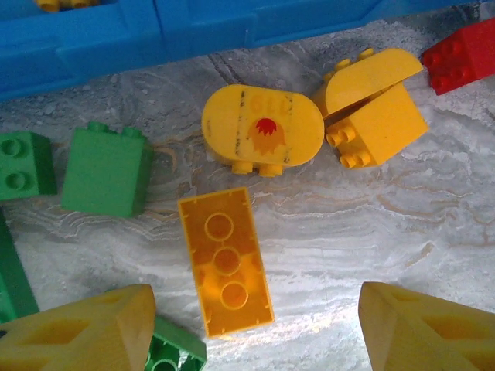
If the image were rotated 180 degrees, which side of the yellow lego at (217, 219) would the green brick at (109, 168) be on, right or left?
Right
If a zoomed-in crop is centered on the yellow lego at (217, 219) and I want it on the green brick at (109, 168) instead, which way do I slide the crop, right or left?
Left
